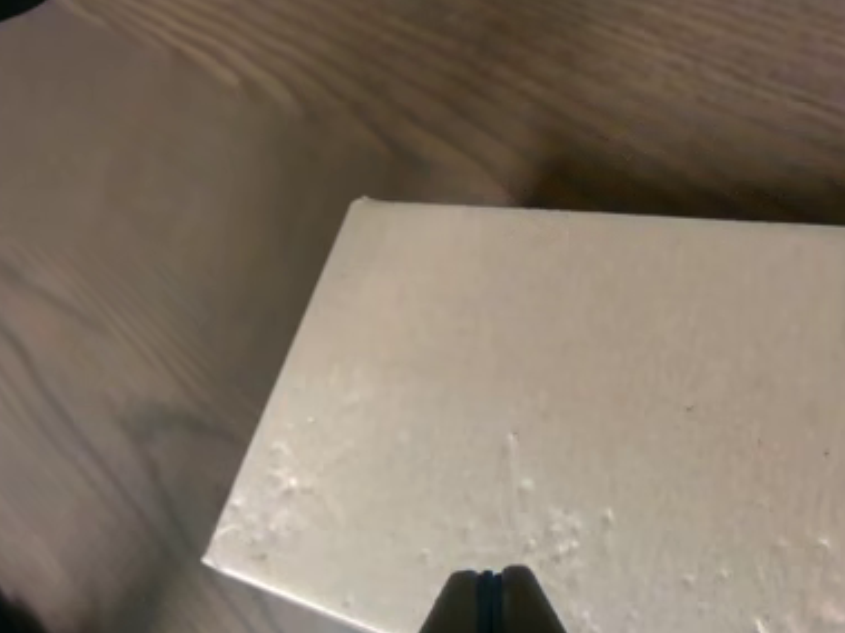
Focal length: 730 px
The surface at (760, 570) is 4.9 inches above the tabletop.
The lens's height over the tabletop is 11.9 inches.
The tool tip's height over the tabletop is 8.5 inches.
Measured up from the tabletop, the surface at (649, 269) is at 4.1 inches.
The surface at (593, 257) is 4.1 inches above the tabletop.
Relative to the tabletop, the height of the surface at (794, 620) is 5.0 inches.
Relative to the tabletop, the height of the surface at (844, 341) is 4.3 inches.
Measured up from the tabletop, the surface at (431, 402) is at 4.4 inches.
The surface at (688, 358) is 4.4 inches above the tabletop.
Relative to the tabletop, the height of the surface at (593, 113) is 0.0 inches.
